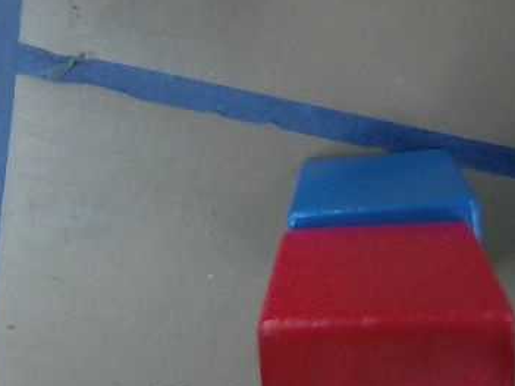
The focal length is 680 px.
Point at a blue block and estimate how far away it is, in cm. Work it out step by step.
Pixel: (401, 187)
Edges: (296, 185), (474, 195)
Apparent span = √((474 - 296)² + (195 - 185)²) = 178 px
Physical span ≈ 5.1 cm
Distance = focal length · physical span / apparent span = 680 · 5.1 / 178 = 19.5 cm
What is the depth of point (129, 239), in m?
0.230
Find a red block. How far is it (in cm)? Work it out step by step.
Pixel: (388, 326)
Edges: (261, 366), (514, 366)
Apparent span = 514 - 261 = 253 px
Physical span ≈ 4.9 cm
Distance = focal length · physical span / apparent span = 680 · 4.9 / 253 = 13.2 cm
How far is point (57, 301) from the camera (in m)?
0.237
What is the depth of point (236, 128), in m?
0.220
